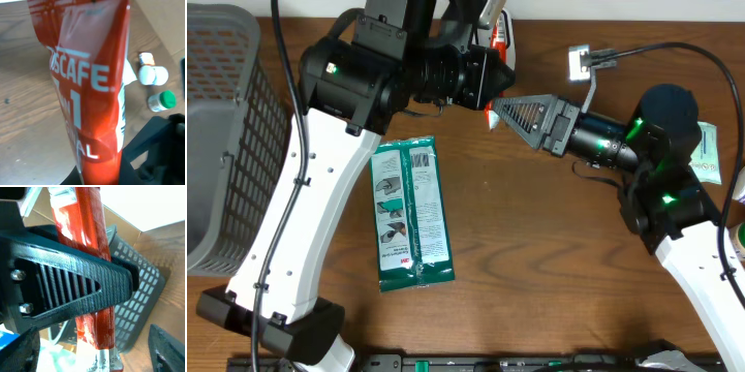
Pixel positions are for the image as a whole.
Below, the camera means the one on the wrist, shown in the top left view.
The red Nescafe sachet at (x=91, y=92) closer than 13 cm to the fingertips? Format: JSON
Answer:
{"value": true}
